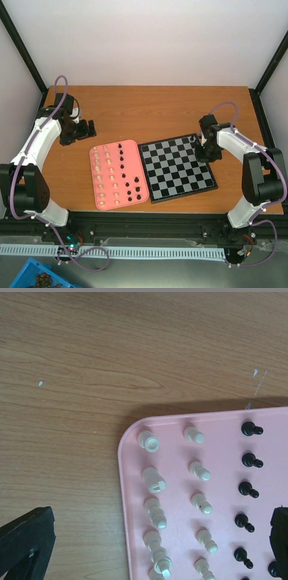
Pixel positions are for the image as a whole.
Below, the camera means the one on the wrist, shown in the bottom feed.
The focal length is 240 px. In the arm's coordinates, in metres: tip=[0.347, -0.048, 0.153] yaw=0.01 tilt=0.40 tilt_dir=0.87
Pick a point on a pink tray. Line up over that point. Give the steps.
Pink tray: at (169, 420)
Going straight down, the gripper lands at: (125, 454)
Offset right in the image ≈ 0.043 m
Offset up in the image ≈ 0.032 m
Image right, in the arm's axes = (cos(yaw), sin(yaw)) = (cos(0.01), sin(0.01)) = (1.000, 0.010)
Image up, in the arm's axes = (-sin(yaw), cos(yaw)) = (-0.010, 1.000)
Move = offset right · image right + offset up · image up = 0.043 · (1.000, 0.010) + 0.032 · (-0.010, 1.000) = (0.043, 0.032) m
New position = tip + move = (0.347, -0.048) + (0.043, 0.032) = (0.390, -0.016) m
Length of the move = √(0.043² + 0.032²) = 0.054 m
Lined up before moving (within 0.02 m)? 0.054 ≥ 0.02, so no
